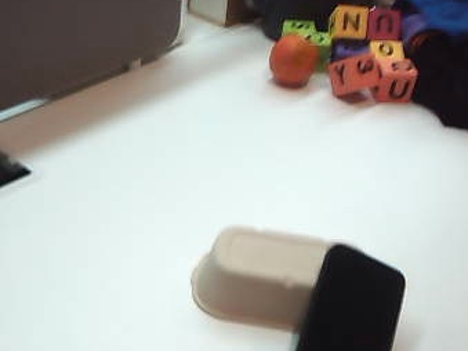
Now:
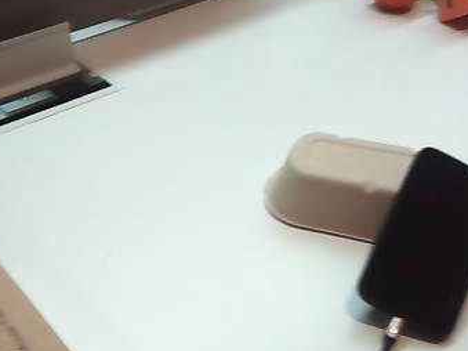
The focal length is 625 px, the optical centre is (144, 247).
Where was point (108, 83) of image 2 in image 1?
[28, 170]
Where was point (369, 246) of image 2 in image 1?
[292, 339]
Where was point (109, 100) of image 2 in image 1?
[31, 189]
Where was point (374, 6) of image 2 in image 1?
[274, 81]
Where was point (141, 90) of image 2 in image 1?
[62, 176]
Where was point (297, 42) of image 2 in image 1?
[207, 120]
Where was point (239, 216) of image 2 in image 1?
[168, 310]
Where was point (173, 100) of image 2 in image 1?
[94, 186]
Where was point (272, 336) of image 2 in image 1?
out of view
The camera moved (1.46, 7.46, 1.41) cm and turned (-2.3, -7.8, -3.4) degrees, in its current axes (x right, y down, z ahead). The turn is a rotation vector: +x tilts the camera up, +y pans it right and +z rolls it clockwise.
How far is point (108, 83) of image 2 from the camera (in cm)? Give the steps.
Match in image 1: (28, 170)
Lens distortion: small
With the camera's turn undone = (28, 170) rotated by (2.3, 7.8, 3.4) degrees = (119, 142)
Shift in y = 142 − 83 = 59 px
Pixels from centre = 142 − 247 = -105 px
Depth = (focal length × move down − pixels from centre × move ahead) / shift = (625 × 7.46 − (-105) × 1.41) / 59 = (4662.5 − (-148.05)) / 59 = 4810.55 / 59 = 81.5 cm
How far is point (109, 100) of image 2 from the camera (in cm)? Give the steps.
Match in image 1: (31, 189)
Lens distortion: small
With the camera's turn undone = (31, 189) rotated by (2.3, 7.8, 3.4) degrees = (121, 161)
Shift in y = 161 − 100 = 61 px
Pixels from centre = 161 − 247 = -86 px
Depth = (focal length × move down − pixels from centre × move ahead) / shift = (625 × 7.46 − (-86) × 1.41) / 61 = (4662.5 − (-121.26)) / 61 = 4783.76 / 61 = 78.4 cm
